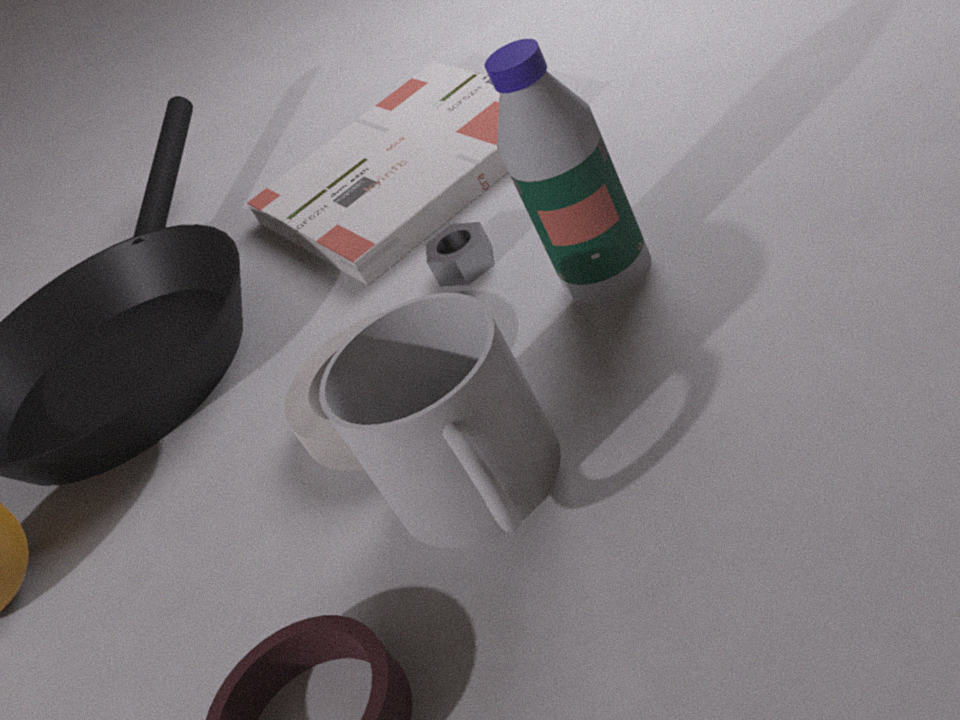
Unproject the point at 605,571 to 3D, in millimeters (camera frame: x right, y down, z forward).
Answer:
(56, 95, 515)

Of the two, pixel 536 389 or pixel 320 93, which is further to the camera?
pixel 320 93

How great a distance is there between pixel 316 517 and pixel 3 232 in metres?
0.672

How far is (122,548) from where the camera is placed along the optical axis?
675 mm

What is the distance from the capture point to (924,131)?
2.138ft

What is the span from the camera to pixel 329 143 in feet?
3.013

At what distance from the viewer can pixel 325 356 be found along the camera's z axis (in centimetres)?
69.0

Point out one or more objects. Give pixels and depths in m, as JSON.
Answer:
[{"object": "nut", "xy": [460, 254], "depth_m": 0.719}, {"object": "pan", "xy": [120, 339], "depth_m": 0.859}]

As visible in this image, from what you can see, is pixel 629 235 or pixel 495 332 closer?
pixel 495 332

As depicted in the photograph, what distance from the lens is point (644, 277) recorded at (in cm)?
65.8

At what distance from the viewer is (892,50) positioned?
725 mm

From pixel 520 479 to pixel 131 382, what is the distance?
37.0cm

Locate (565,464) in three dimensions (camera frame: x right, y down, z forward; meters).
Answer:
(0.043, 0.052, 0.575)

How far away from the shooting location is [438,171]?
0.808 meters

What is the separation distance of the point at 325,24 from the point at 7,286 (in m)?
0.417

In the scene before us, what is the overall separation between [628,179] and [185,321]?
13.25 inches

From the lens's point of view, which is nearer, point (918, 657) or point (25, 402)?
point (918, 657)

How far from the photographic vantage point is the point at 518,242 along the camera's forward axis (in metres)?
0.740
